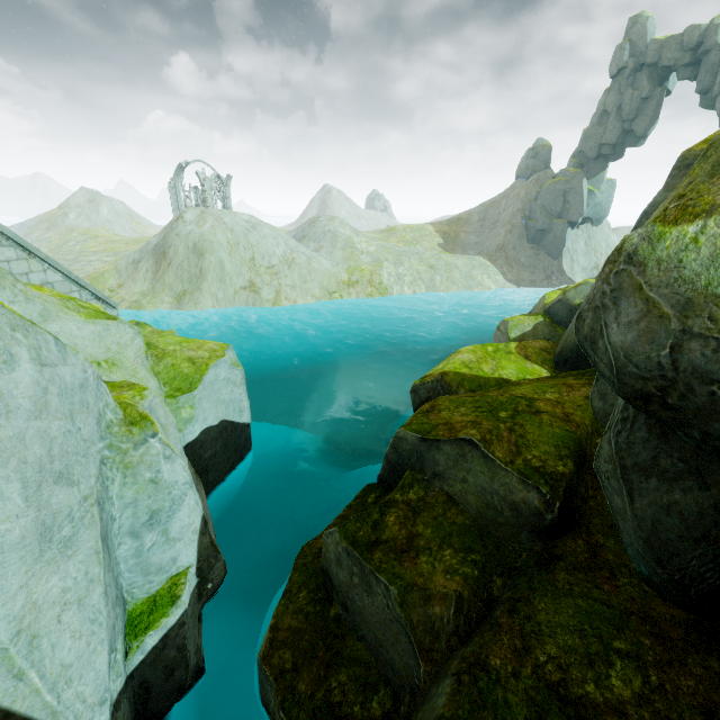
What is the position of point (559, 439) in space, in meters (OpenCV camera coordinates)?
(3.86, 1.53, 6.96)

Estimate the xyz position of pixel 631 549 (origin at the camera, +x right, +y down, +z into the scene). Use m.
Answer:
(3.34, 2.33, 4.43)

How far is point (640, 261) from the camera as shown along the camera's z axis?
2.74 meters

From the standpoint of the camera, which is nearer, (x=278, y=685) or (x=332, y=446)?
(x=278, y=685)

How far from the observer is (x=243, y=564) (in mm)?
12336

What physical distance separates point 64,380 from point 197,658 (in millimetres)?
5770

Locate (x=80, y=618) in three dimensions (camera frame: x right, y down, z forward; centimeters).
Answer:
(-345, 319, 445)

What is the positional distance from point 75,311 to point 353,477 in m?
11.6

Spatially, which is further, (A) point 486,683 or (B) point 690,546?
(A) point 486,683

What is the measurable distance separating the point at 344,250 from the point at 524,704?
143ft

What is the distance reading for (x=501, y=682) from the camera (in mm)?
4441

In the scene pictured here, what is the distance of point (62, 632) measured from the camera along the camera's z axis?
4.20m

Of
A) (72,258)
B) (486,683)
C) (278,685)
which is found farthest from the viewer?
(72,258)

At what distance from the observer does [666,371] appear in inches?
101

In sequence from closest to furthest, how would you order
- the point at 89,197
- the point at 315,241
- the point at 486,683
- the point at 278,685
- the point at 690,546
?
the point at 690,546
the point at 486,683
the point at 278,685
the point at 315,241
the point at 89,197

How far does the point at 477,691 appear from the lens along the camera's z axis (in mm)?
4426

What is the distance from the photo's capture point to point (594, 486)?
6.71 meters

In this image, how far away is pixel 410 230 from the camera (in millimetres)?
57375

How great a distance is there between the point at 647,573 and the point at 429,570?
2.95m

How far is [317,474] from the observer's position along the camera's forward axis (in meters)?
16.5

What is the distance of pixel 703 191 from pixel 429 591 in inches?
233

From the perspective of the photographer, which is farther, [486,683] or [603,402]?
[603,402]

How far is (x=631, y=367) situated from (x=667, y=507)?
88.8 inches
